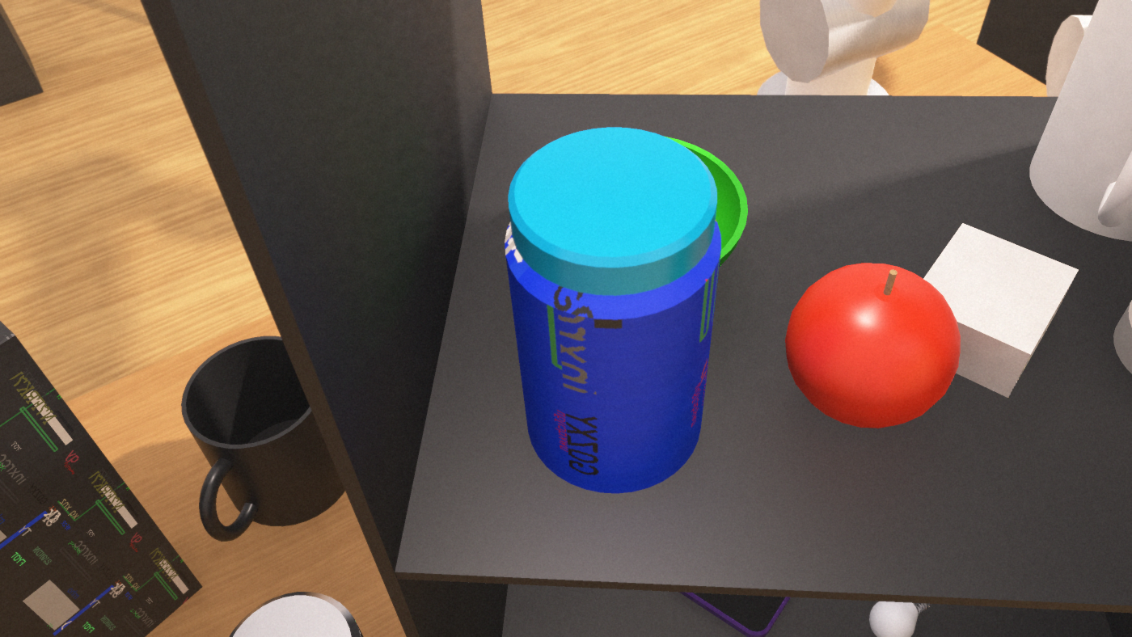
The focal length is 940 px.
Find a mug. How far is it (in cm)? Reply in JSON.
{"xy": [253, 411], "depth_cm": 68.8}
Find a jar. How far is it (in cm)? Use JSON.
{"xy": [613, 303], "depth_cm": 26.2}
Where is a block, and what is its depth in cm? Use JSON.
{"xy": [998, 303], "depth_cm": 35.6}
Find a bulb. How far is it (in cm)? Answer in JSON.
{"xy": [895, 618], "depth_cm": 56.3}
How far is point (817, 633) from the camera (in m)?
0.586
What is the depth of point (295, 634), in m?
0.490
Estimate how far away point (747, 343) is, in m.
0.382
